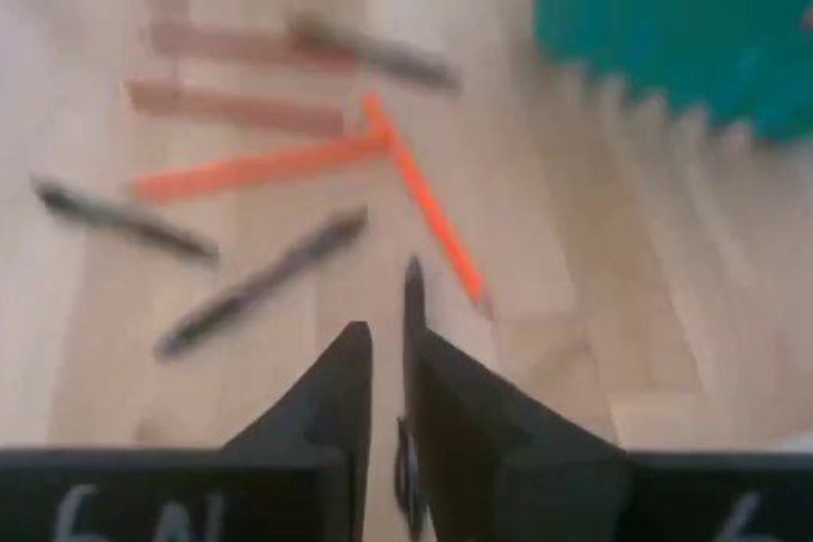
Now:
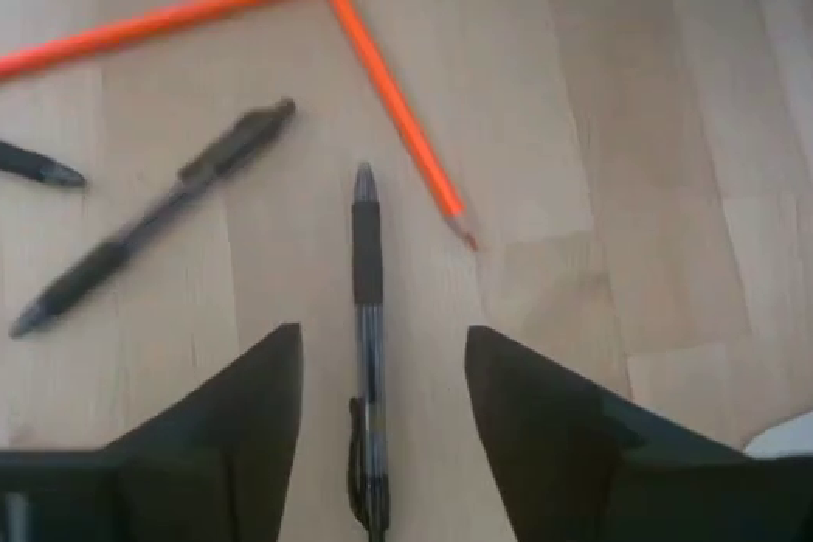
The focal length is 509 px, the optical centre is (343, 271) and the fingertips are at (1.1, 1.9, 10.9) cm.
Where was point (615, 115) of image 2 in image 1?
[588, 234]
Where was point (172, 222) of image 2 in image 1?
[275, 287]
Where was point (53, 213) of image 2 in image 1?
[193, 279]
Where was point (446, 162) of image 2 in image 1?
[471, 260]
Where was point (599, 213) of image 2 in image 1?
[581, 299]
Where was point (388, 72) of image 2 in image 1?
[432, 201]
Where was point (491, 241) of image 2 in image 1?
[503, 315]
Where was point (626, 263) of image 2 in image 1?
[603, 335]
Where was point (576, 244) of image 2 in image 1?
[564, 320]
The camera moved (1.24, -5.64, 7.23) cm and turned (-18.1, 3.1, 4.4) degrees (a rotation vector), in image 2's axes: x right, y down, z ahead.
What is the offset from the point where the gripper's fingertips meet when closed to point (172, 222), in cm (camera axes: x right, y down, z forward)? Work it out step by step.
In image 1: (275, 287)
Lens distortion: small
With the camera's turn undone = (275, 287) rotated by (18.1, -3.1, -4.4) degrees = (238, 128)
Disparity in y = 128 − 222 = -94 px
Pixels from centre = 128 − 271 = -143 px
Depth = (focal length × move down − pixels from centre × move ahead) / disparity = (509 × (-5.64) − (-143) × 7.23) / (-94) = (-2870.76 − (-1033.89)) / (-94) = -1836.87 / (-94) = 19.5 cm
Right of the camera = (x − centre x) × depth / focal length = (172 − 343) × 19.5 / 509 = -6.6 cm
Down from the camera = (y − centre y) × depth / focal length = (222 − 271) × 19.5 / 509 = -1.9 cm
From the fingertips = (right, down, depth) − fingertips = (-6.6, -1.9, 19.5) − (1.1, 1.9, 10.9) = (-7.7, -3.8, 8.6) cm
Would the fingertips close on that exact spot? no
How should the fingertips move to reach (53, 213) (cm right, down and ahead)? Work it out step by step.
In image 1: (193, 279)
Lens distortion: small
With the camera's turn undone = (193, 279) rotated by (18.1, -3.1, -4.4) degrees = (150, 126)
Disparity in x = 150 − 53 = 97 px
Pixels from centre = 150 − 343 = -193 px
Depth = (focal length × move right − pixels from centre × move ahead) / disparity = (509 × 1.24 − (-193) × 7.23) / 97 = (631.16 − (-1395.39)) / 97 = 2026.55 / 97 = 20.9 cm
Right of the camera = (x − centre x) × depth / focal length = (53 − 343) × 20.9 / 509 = -11.9 cm
Down from the camera = (y − centre y) × depth / focal length = (213 − 271) × 20.9 / 509 = -2.4 cm
From the fingertips = (right, down, depth) − fingertips = (-11.9, -2.4, 20.9) − (1.1, 1.9, 10.9) = (-13.0, -4.3, 10.0) cm
Would the fingertips close on that exact spot? no
